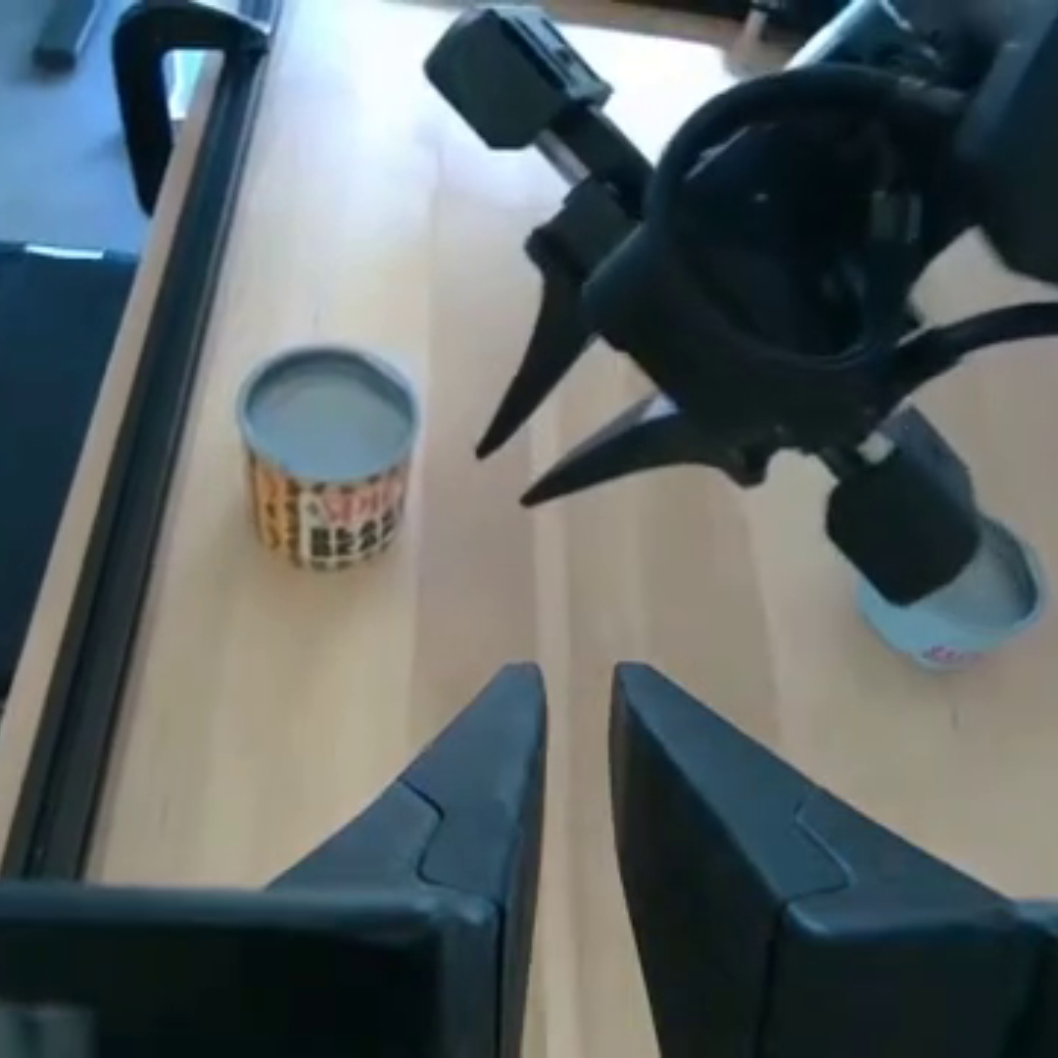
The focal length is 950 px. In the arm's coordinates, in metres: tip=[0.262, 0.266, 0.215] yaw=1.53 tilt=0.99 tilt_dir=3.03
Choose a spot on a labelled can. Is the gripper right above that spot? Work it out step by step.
Labelled can: pixel (333, 474)
Going straight down, the gripper lands at: (443, 1037)
Gap right in the image ≈ -0.047 m
Gap up in the image ≈ 0.165 m
Image right, in the arm's axes = (cos(yaw), sin(yaw)) = (cos(1.53), sin(1.53)) = (0.041, 0.999)
Image up, in the arm's axes = (-sin(yaw), cos(yaw)) = (-0.999, 0.041)
Move = gap right * image right + gap up * image up = -0.047 * (0.041, 0.999) + 0.165 * (-0.999, 0.041) = (-0.167, -0.040) m
New position = tip + move = (0.262, 0.266) + (-0.167, -0.040) = (0.095, 0.226) m
Distance to move = sqrt((-0.167)^2 + (-0.040)^2) = 0.172 m
Lined up (within 0.02 m)? 0.172 >= 0.02, so no
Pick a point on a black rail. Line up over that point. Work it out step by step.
Black rail: pixel (139, 442)
Going straight down, the gripper lands at: (443, 1037)
Gap right in the image ≈ -0.129 m
Gap up in the image ≈ 0.206 m
Image right, in the arm's axes = (cos(yaw), sin(yaw)) = (cos(1.53), sin(1.53)) = (0.041, 0.999)
Image up, in the arm's axes = (-sin(yaw), cos(yaw)) = (-0.999, 0.041)
Move = gap right * image right + gap up * image up = -0.129 * (0.041, 0.999) + 0.206 * (-0.999, 0.041) = (-0.211, -0.120) m
New position = tip + move = (0.262, 0.266) + (-0.211, -0.120) = (0.051, 0.146) m
Distance to move = sqrt((-0.211)^2 + (-0.120)^2) = 0.243 m
Lined up to begin with (within 0.02 m)? 0.243 >= 0.02, so no
